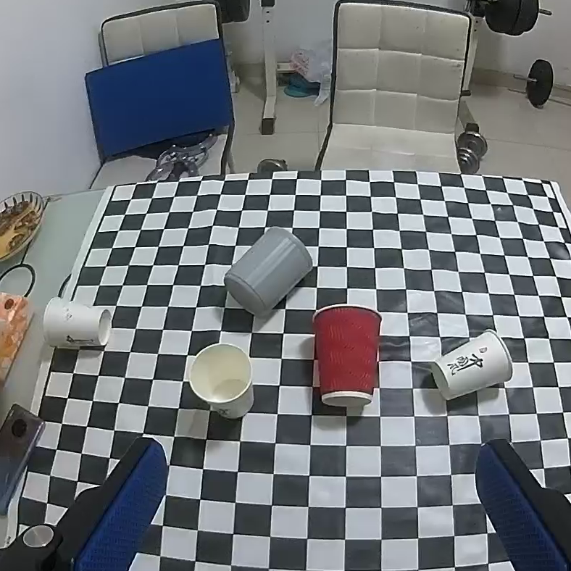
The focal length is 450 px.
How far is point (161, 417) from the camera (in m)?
0.566
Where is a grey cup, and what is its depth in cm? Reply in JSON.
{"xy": [272, 267], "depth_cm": 59.8}
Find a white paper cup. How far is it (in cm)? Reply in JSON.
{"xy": [482, 362], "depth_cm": 53.7}
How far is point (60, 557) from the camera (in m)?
0.072
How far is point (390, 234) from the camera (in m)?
0.722
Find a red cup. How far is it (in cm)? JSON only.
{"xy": [345, 332], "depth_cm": 54.3}
